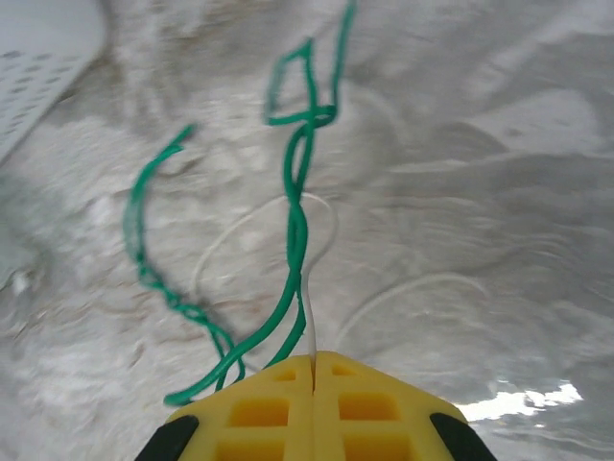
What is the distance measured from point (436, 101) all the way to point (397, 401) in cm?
10.2

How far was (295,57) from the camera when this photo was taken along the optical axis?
15.5 centimetres

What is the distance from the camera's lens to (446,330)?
0.442 feet

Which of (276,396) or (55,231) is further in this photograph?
(55,231)

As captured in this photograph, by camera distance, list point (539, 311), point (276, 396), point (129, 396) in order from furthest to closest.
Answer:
1. point (129, 396)
2. point (539, 311)
3. point (276, 396)

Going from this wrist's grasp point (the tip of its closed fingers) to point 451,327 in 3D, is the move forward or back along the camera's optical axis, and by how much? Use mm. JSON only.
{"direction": "forward", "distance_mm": 40}

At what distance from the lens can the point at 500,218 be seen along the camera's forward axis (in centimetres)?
12.3

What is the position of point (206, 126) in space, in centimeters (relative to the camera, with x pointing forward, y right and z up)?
(18.3, -5.0, 5.1)

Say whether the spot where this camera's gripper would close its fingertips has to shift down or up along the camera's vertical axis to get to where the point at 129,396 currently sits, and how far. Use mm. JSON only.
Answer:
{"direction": "down", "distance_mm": 70}

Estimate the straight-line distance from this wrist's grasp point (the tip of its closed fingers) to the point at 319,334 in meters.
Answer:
0.07

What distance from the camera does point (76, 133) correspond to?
23.9 centimetres

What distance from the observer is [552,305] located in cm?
11.8

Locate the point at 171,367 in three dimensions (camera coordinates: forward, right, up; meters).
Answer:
(0.214, -0.079, -0.078)

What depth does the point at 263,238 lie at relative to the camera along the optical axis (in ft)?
0.56

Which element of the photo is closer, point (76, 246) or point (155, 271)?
point (155, 271)

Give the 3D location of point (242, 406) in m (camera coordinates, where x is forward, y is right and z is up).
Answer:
(0.071, -0.013, -0.034)

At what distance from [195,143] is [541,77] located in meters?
0.15

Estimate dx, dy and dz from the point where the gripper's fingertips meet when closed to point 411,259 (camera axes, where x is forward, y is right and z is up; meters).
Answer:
(0.046, 0.037, 0.025)

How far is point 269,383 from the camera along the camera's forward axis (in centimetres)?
7.6

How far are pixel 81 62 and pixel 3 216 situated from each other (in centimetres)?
17.3

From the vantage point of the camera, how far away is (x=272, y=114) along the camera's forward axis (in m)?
0.16

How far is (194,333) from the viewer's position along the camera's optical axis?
201 millimetres

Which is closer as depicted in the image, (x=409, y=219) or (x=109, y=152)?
(x=409, y=219)

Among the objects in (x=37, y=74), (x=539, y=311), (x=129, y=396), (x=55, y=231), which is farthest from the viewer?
(x=55, y=231)

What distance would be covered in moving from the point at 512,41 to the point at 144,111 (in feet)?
0.58

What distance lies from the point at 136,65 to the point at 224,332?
15.2cm

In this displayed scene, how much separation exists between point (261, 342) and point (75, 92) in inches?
7.75
